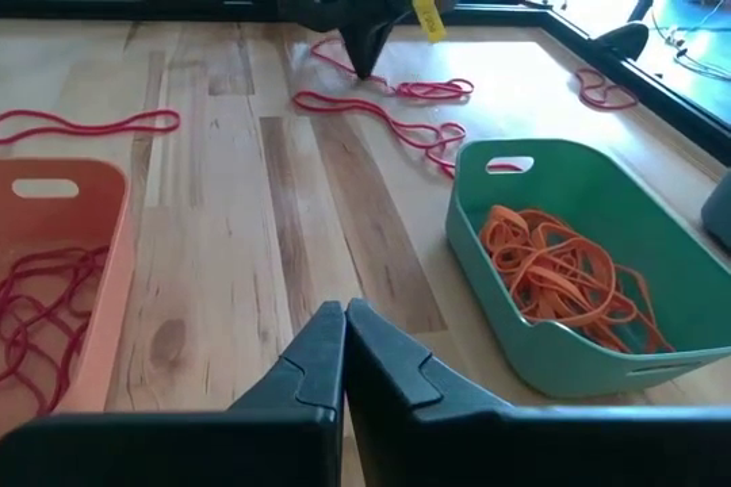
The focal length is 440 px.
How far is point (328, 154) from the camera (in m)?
0.355
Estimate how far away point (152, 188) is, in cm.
31.1
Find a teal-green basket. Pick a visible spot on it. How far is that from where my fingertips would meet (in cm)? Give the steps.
Where the fingertips would meet: at (348, 319), depth ≈ 10.9 cm
Teal-green basket: at (576, 184), depth ≈ 28.9 cm
Forward = object depth - fingertip depth = 28.9 - 10.9 = 18.0 cm
Right of the fingertips ≈ 16.7 cm
Down from the fingertips ≈ -5.8 cm
Straight-line distance = √(forward² + right² + down²) = √(18.0² + 16.7² + (-5.8)²) = 25.2 cm
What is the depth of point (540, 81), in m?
0.482
